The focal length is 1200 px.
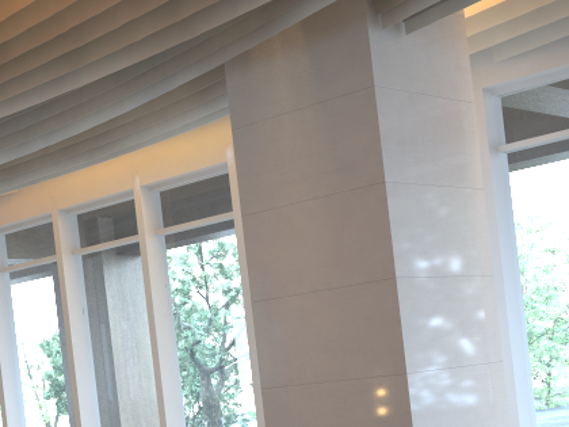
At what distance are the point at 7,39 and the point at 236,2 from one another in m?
1.86

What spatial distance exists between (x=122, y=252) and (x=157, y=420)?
6.30 ft

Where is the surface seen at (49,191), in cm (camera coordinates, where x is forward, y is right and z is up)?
(1384, -271, 26)

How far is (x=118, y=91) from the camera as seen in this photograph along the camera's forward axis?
9429mm

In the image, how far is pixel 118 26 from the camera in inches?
311

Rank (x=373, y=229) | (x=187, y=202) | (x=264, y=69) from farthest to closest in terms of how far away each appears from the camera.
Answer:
(x=187, y=202) > (x=264, y=69) > (x=373, y=229)

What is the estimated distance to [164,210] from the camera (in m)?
13.0

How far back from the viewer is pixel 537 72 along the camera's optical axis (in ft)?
33.0

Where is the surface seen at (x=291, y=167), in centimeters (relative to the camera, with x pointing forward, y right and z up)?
(847, 5, 31)

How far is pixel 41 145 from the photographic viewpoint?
10.4 meters

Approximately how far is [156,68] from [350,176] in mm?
1826

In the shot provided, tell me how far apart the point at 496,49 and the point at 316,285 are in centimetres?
305

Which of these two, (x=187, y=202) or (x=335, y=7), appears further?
(x=187, y=202)

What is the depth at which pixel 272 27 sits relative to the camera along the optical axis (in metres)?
7.97

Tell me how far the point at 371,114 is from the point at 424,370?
1708mm

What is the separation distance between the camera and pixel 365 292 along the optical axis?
8051mm

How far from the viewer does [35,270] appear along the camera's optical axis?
14325 mm

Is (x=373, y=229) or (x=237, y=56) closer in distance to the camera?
(x=373, y=229)

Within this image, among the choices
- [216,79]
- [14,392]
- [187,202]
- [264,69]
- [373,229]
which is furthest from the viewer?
[14,392]

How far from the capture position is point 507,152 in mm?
10451

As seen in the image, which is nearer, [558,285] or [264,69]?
[264,69]

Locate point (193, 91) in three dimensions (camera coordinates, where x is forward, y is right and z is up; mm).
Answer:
(9886, -743, 970)

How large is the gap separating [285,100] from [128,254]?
5.23 m
